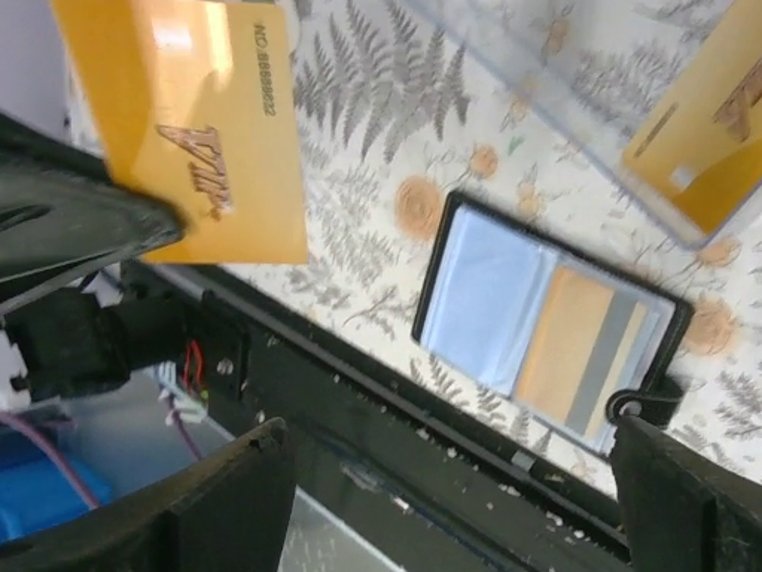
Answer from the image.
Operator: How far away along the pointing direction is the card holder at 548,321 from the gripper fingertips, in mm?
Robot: 160 mm
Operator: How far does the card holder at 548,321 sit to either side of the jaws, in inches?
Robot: 2.0 in right
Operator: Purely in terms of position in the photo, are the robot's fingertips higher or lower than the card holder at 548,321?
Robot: lower
